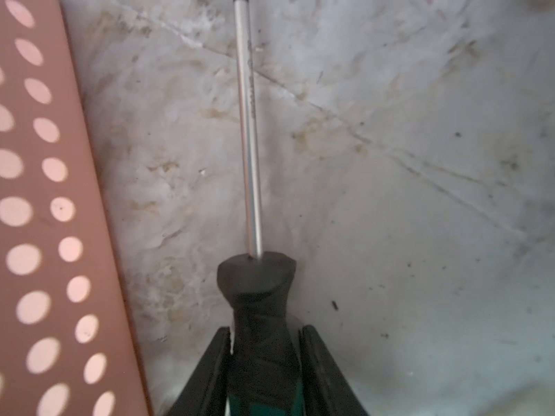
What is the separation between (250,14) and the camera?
0.094m

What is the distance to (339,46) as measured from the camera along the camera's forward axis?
90 millimetres

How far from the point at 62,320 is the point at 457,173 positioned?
14.7 centimetres

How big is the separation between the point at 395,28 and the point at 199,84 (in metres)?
0.079

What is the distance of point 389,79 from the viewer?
0.288 ft

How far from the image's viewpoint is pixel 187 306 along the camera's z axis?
0.105 metres

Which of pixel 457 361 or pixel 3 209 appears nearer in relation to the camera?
pixel 3 209

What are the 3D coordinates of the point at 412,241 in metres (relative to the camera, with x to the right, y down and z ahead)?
(0.050, 0.012, 0.090)

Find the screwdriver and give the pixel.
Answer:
[259,288]

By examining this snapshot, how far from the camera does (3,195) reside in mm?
68

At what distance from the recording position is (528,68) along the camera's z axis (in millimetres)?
81

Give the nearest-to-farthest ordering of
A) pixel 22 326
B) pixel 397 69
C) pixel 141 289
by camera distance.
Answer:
pixel 22 326 < pixel 397 69 < pixel 141 289

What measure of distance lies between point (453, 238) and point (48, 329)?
0.142 metres

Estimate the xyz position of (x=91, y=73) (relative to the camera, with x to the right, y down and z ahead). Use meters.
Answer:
(-0.090, -0.061, 0.107)

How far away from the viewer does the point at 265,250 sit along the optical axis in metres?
0.098

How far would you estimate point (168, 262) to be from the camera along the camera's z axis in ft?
0.347

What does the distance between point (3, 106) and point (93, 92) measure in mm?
41
